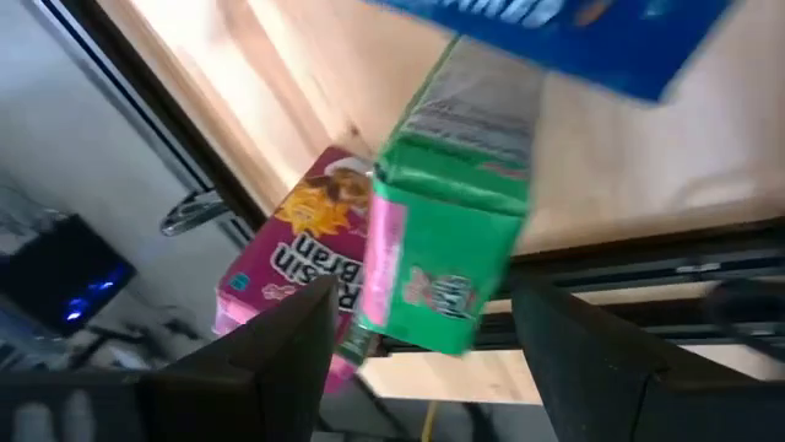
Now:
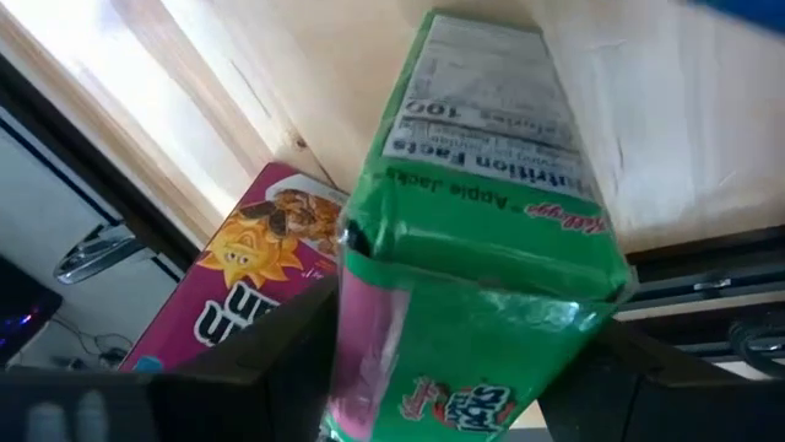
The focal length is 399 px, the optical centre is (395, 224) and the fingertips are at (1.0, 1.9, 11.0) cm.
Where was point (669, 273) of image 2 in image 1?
[653, 256]
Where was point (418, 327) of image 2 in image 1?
[413, 230]
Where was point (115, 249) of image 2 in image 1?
[206, 211]
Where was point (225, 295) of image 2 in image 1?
[292, 239]
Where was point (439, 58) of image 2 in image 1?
[452, 70]
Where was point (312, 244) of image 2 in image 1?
[358, 211]
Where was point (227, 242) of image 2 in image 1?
[295, 203]
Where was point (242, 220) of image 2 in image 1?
[306, 188]
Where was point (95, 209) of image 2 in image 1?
[194, 178]
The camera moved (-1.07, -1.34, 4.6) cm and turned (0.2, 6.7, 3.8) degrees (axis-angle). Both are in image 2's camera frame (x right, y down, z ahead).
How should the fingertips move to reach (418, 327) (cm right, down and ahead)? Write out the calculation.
Match in image 1: (413, 230)
Lens distortion: small
Corrected for the turn = (413, 230) rotated by (-0.2, -6.7, -3.8) degrees = (367, 232)
Parallax in y = 232 - 327 = -95 px
Pixels from centre = 232 - 224 = 8 px
Depth = (focal length · move down - pixels from centre · move ahead) / parallax = (399 · (-1.34) - 8 · 4.6) / (-95) = (-534.66 - 36.8) / (-95) = -571.46 / (-95) = 6.0 cm
Right of the camera = (x - centre x) · depth / focal length = (418 - 395) · 6.0 / 399 = 0.3 cm
Down from the camera = (y - centre y) · depth / focal length = (327 - 224) · 6.0 / 399 = 1.5 cm
From the fingertips = (right, down, depth) - fingertips = (0.3, 1.5, 6.0) - (1.0, 1.9, 11.0) = (-0.7, -0.4, -5.0) cm
Would closing now pinch that exact spot? no
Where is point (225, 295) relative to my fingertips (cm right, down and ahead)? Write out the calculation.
Match in image 1: (292, 239)
Lens distortion: small
Corrected for the turn = (292, 239) rotated by (-0.2, -6.7, -3.8) degrees = (242, 250)
Parallax in y = 250 - 295 = -45 px
Pixels from centre = 250 - 224 = 26 px
Depth = (focal length · move down - pixels from centre · move ahead) / parallax = (399 · (-1.34) - 26 · 4.6) / (-45) = (-534.66 - 119.6) / (-45) = -654.26 / (-45) = 14.5 cm
Right of the camera = (x - centre x) · depth / focal length = (225 - 395) · 14.5 / 399 = -6.2 cm
Down from the camera = (y - centre y) · depth / focal length = (295 - 224) · 14.5 / 399 = 2.6 cm
From the fingertips = (right, down, depth) - fingertips = (-6.2, 2.6, 14.5) - (1.0, 1.9, 11.0) = (-7.2, 0.7, 3.5) cm
Would closing now pinch that exact spot? no
